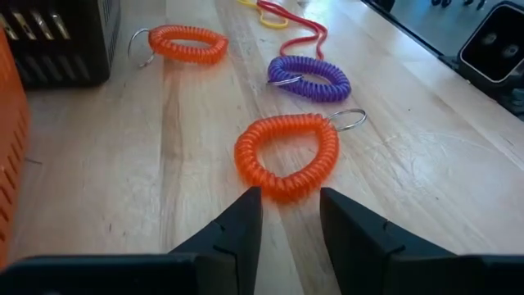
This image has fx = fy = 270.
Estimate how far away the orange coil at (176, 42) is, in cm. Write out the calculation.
Actual size ~ 5.1 cm
Edges: (148, 39), (226, 49)
Size in pixels = sqrt((226 - 148)**2 + (49 - 39)**2) = 79 px
Distance = focal length * actual size / size in pixels = 270 * 5.1 / 79 = 17.4 cm
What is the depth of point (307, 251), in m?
0.102
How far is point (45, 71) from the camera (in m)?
0.139
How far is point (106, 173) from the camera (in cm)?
11.5
